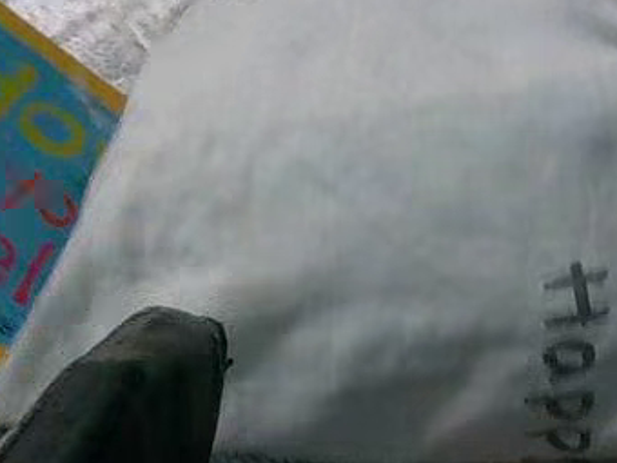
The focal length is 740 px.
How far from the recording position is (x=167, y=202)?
25.1 centimetres

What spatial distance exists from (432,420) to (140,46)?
15.21 inches

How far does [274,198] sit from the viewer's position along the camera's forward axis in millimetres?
234

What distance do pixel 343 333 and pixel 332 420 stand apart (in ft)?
0.112

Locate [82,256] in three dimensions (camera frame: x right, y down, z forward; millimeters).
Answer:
(-74, 9, 257)

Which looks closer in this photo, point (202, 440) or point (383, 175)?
point (202, 440)

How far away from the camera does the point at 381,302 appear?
0.718 feet

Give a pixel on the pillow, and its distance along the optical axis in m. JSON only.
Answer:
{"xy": [558, 133], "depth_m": 0.198}

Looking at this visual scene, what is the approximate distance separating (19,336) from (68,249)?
33mm

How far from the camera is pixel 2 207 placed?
1.076 ft

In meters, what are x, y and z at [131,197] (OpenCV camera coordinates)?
(-0.058, -0.011, 0.257)

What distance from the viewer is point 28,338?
10.14 inches

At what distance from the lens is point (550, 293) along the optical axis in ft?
0.657

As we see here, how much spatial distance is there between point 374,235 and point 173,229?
7.0 cm

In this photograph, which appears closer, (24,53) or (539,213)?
(539,213)

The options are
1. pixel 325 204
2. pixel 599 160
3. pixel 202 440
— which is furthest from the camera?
pixel 325 204

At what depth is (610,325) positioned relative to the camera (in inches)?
7.70

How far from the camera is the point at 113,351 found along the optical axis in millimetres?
81
